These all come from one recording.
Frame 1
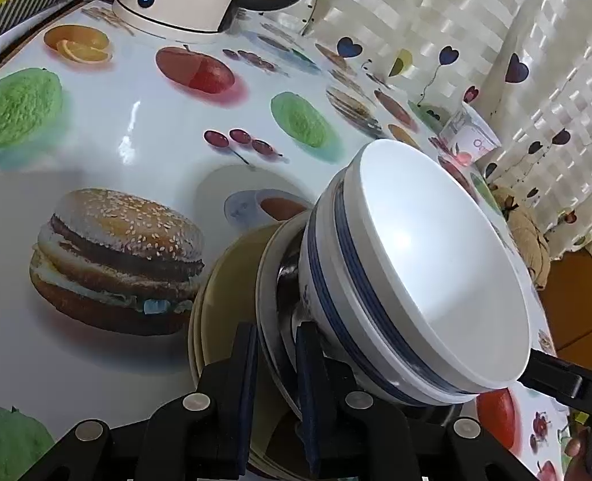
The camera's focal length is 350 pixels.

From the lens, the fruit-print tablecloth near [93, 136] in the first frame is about 19.7cm away.
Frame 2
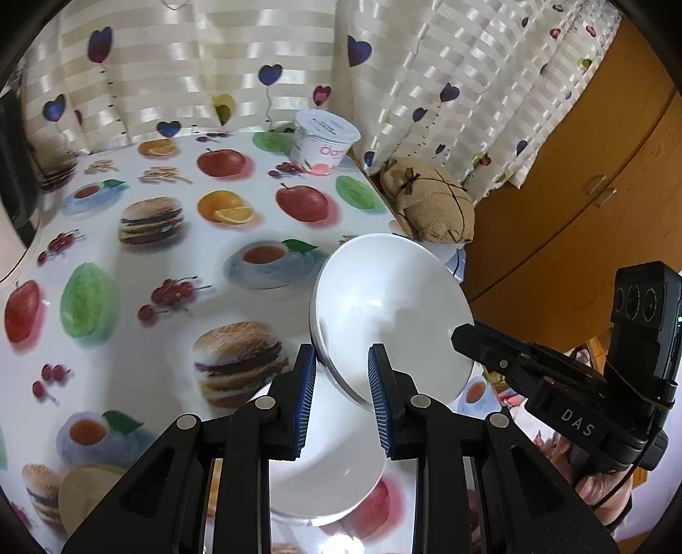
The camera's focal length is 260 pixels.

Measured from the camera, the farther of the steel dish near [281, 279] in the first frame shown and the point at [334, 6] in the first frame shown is the point at [334, 6] in the first frame shown.
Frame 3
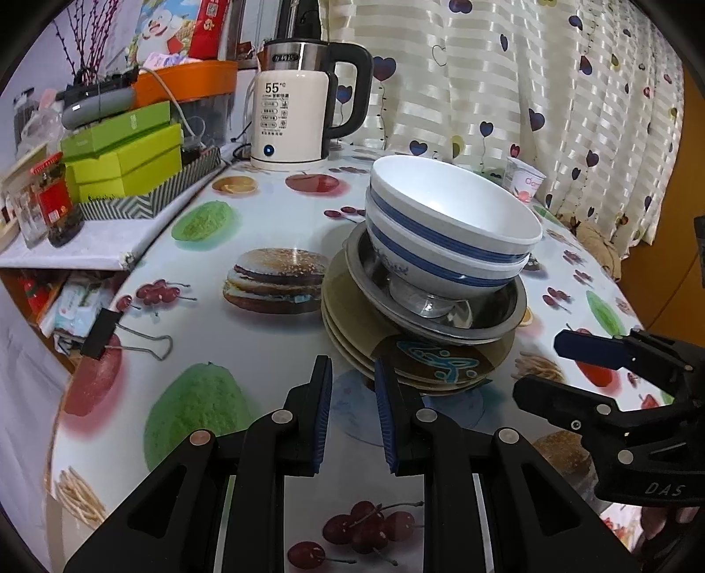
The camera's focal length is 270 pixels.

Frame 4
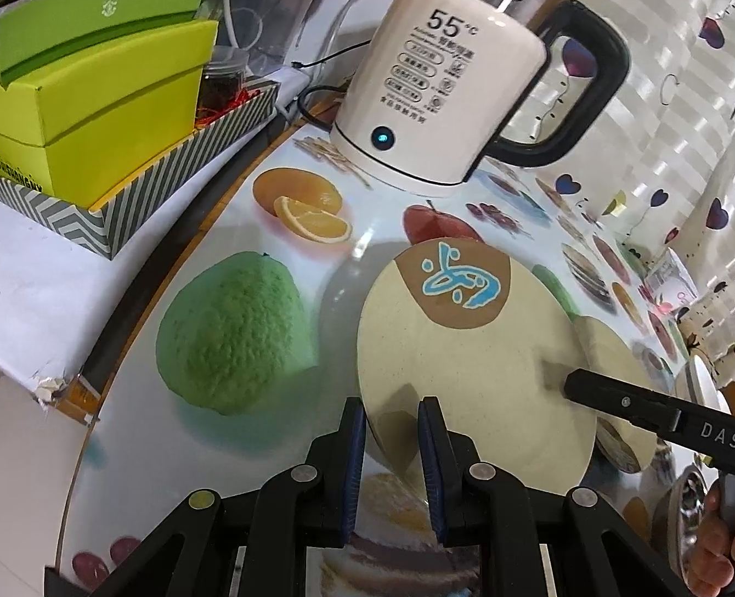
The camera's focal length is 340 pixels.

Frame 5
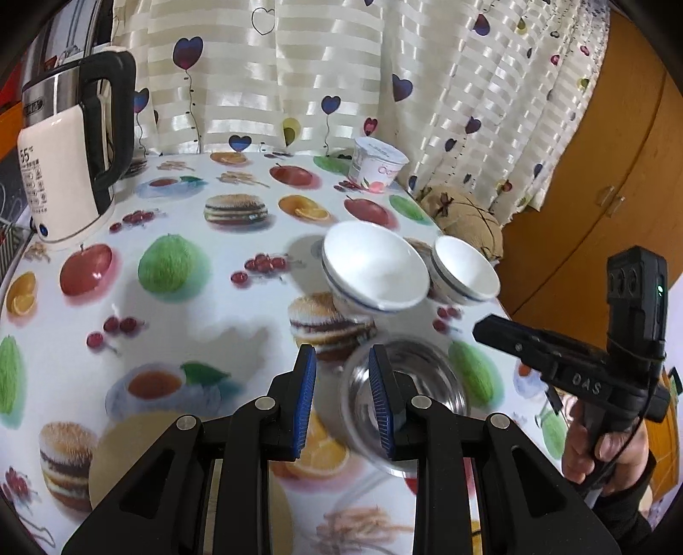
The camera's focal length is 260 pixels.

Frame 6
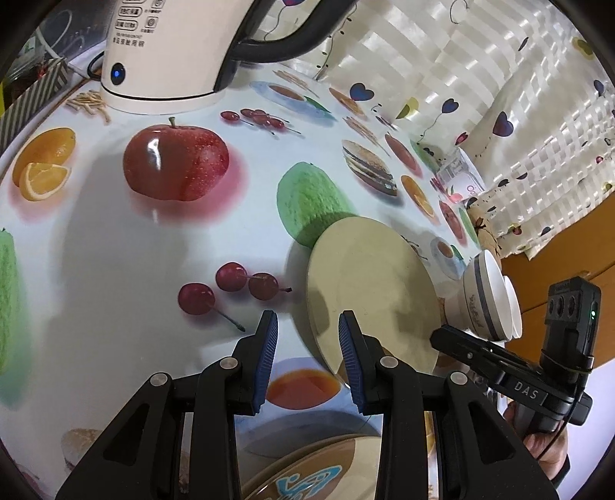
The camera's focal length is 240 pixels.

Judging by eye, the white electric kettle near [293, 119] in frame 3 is 35.6cm from the camera.
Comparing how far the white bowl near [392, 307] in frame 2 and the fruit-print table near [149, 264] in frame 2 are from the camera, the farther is the fruit-print table.
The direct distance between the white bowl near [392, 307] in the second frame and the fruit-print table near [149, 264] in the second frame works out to 26.1cm.
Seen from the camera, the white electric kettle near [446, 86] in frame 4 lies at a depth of 21.1cm.
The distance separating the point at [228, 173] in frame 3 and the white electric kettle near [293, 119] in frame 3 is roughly 14.1cm.
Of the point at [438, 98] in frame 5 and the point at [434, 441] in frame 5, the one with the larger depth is the point at [438, 98] in frame 5.
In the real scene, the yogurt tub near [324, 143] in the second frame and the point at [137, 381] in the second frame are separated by 39.9cm, point to point.
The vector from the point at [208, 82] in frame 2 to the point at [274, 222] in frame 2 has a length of 27.8cm.
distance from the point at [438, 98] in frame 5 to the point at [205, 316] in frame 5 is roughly 55.5cm
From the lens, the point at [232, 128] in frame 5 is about 41.0cm away.
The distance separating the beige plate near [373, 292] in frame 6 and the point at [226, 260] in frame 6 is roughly 11.1cm.
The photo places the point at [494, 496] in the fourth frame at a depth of 6.3cm.
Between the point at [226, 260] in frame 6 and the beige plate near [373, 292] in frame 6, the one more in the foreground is the point at [226, 260] in frame 6.
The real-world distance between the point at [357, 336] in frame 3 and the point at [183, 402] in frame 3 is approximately 12.1cm.
